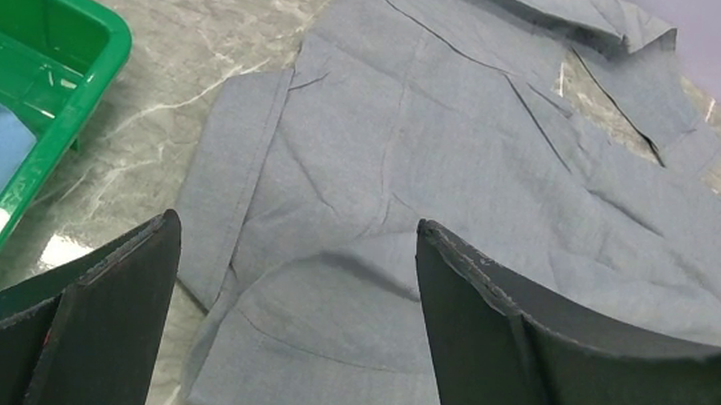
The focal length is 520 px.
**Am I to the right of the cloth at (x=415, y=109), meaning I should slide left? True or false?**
false

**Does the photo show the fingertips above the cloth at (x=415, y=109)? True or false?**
false

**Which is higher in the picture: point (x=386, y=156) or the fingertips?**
point (x=386, y=156)

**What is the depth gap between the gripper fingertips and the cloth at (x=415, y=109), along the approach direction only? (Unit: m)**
0.220 metres

